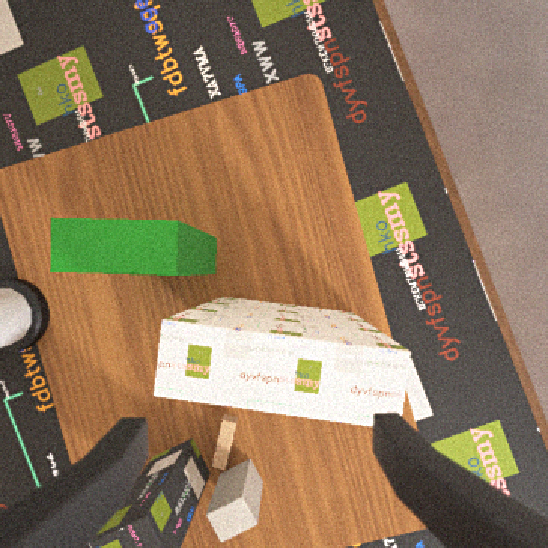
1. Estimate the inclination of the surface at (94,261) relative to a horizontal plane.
0°.
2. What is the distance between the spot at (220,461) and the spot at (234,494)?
56 millimetres.
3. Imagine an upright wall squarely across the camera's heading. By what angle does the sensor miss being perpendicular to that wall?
2°.
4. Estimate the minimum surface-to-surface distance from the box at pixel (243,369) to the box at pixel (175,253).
28 millimetres.
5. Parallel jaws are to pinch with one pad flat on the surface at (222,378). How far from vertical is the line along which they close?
0°.
